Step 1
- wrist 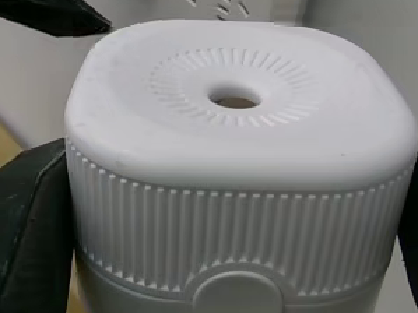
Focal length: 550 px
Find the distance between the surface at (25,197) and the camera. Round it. From the viewpoint of this photo, the surface at (25,197) is 7 centimeters away.
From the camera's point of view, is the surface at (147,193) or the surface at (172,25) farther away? Seen from the camera, of the surface at (172,25) and the surface at (147,193) the further one is the surface at (172,25).
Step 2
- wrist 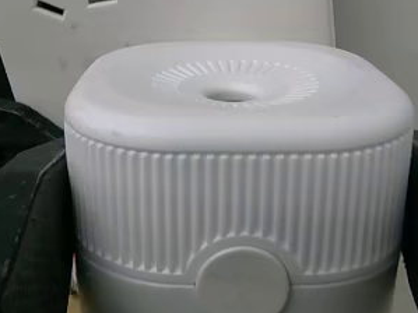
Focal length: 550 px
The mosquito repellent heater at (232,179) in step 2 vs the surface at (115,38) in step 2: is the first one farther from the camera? no
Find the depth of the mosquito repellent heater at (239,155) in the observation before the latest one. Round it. The camera is separated from the mosquito repellent heater at (239,155) in the observation before the latest one by 7 centimeters.
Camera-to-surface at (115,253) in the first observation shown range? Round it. The distance between the lens and the surface at (115,253) in the first observation shown is 8 centimeters.
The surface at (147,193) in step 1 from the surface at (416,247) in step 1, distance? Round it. Going straight from the surface at (147,193) in step 1 to the surface at (416,247) in step 1 covers 5 centimeters.
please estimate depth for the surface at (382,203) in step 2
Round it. As far as I can tell, the surface at (382,203) in step 2 is 8 centimeters from the camera.
